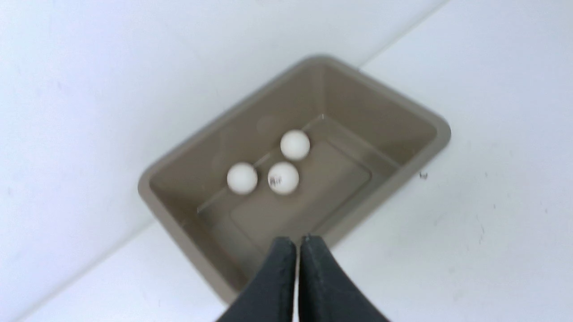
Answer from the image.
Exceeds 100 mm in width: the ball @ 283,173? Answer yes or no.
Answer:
no
